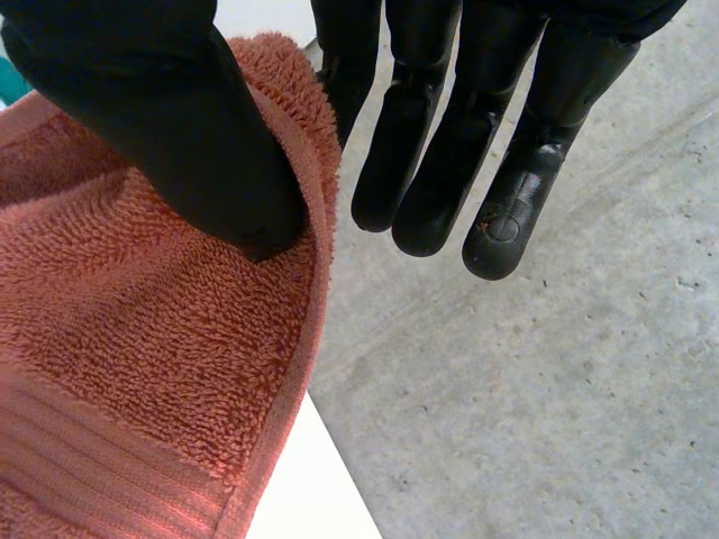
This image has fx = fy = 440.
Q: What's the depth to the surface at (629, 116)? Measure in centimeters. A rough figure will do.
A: About 64 cm
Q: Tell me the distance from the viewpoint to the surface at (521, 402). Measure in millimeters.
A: About 639 mm
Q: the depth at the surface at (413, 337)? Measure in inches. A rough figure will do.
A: About 28 in
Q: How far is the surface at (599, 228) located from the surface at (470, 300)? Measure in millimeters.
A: About 211 mm
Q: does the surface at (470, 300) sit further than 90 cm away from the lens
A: No
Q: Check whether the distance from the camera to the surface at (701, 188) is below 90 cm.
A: Yes
